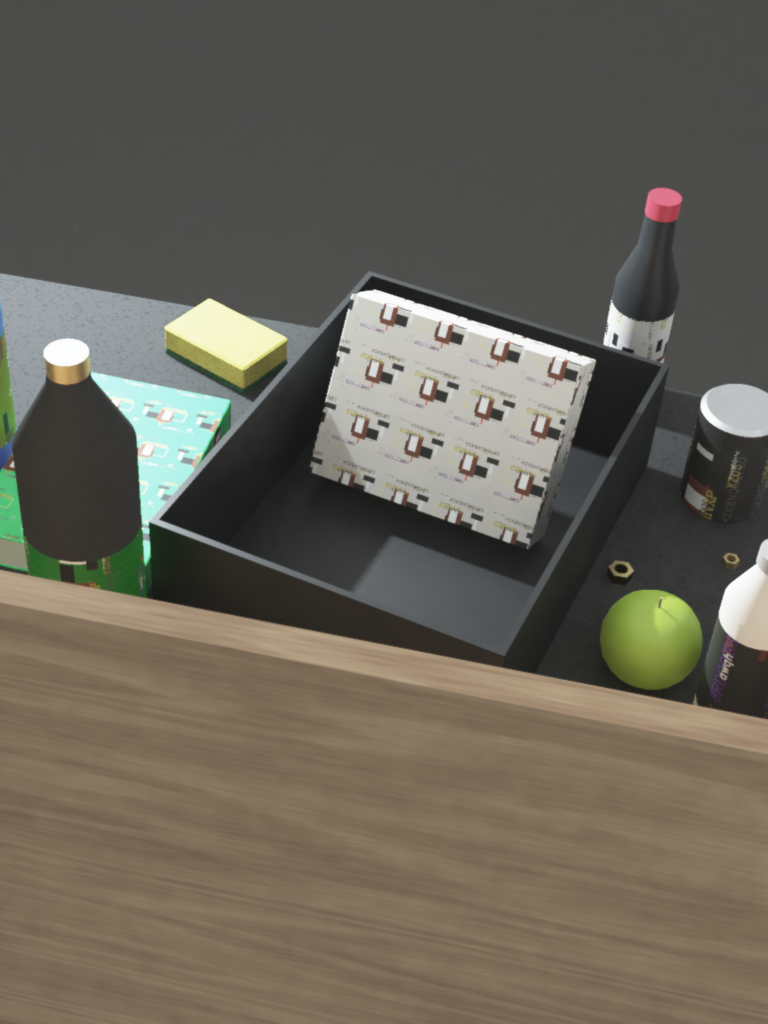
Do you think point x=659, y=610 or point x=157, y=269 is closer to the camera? It's point x=659, y=610.
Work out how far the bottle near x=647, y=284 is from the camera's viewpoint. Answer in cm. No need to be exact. Maybe 147 cm.
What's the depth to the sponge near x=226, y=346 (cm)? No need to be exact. Estimated at 156 cm.
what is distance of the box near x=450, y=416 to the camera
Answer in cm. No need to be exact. It's about 137 cm away.
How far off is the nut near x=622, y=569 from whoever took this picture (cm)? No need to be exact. Roughly 140 cm.
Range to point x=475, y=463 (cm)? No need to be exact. Approximately 137 cm.
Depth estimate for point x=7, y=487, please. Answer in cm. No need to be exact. Close to 139 cm.
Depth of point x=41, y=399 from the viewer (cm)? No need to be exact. Looks like 110 cm.
